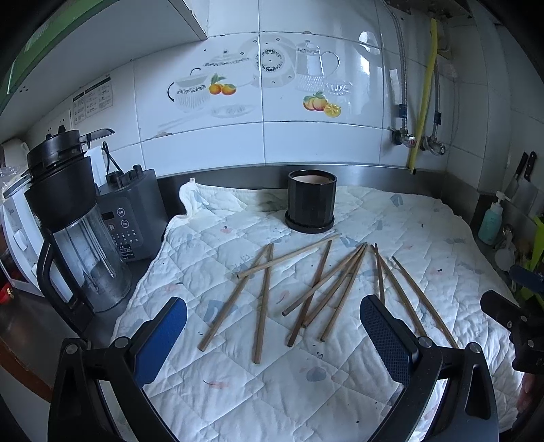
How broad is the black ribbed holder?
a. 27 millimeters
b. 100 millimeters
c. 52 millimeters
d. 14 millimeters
b
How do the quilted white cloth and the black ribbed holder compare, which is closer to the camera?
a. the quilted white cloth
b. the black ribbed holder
a
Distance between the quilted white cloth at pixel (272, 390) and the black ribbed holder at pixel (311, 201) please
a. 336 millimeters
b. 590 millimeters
a
